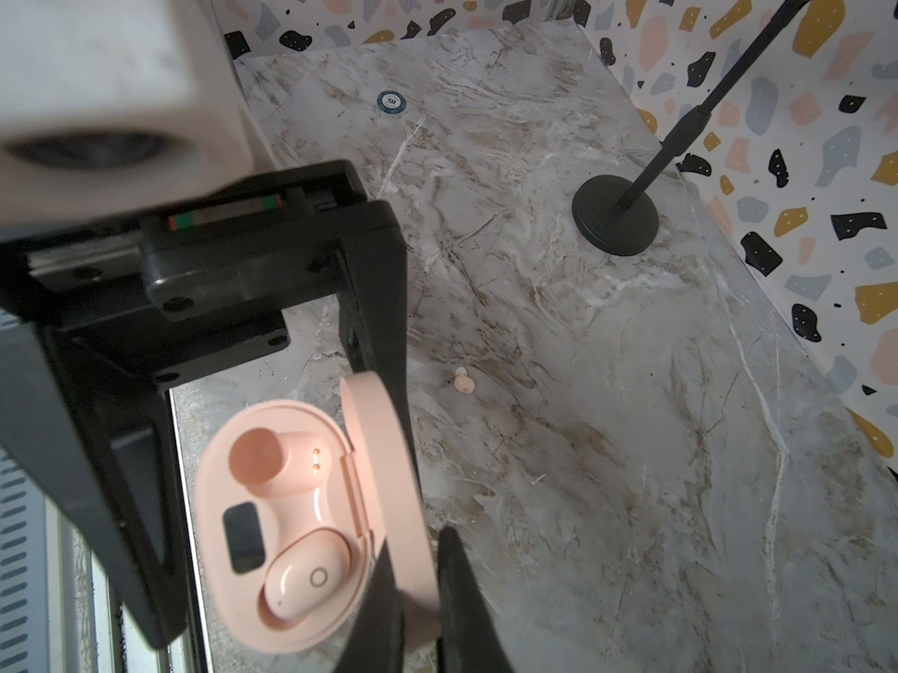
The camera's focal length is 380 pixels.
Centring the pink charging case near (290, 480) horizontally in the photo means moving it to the right.
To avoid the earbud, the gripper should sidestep right.
